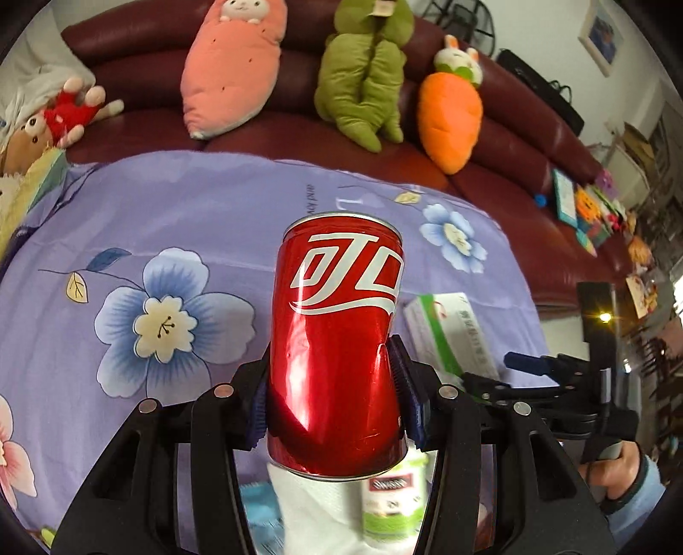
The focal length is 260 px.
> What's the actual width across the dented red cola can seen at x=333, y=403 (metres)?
Approximately 0.041 m.
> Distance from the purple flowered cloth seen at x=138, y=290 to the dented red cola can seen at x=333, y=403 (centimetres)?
Somewhere around 23.6 cm.
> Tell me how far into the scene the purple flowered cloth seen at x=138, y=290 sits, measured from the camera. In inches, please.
Its depth is about 8.2 in.
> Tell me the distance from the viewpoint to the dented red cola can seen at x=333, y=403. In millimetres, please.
I'd estimate 77 mm.
